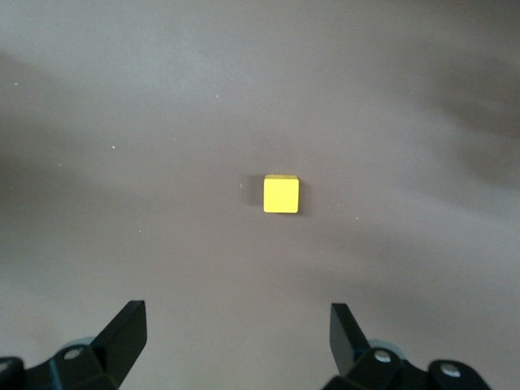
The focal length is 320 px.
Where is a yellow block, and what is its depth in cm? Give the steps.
Pixel: (280, 187)
Edges: (281, 175), (281, 212)
Size in the image = 212 - 175 = 37 px
Physical size: about 5.5 cm
Distance from the camera = focal length * physical size / size in the image = 320 * 5.5 / 37 = 47.6 cm
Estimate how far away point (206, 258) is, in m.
0.538
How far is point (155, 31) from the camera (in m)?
0.475
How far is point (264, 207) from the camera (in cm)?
46.6
